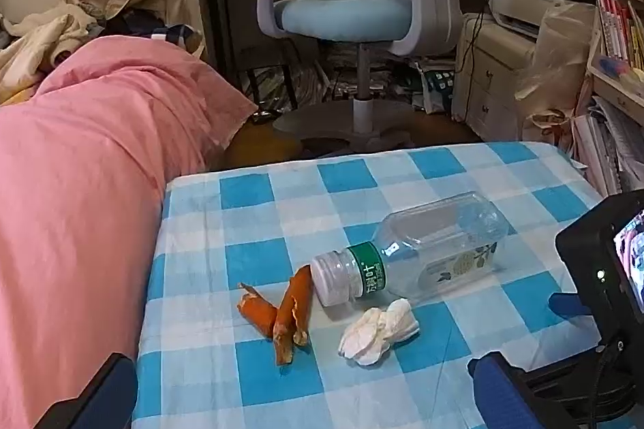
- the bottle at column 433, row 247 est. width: 3 inches
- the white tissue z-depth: 11 inches
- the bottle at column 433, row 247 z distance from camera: 12 inches
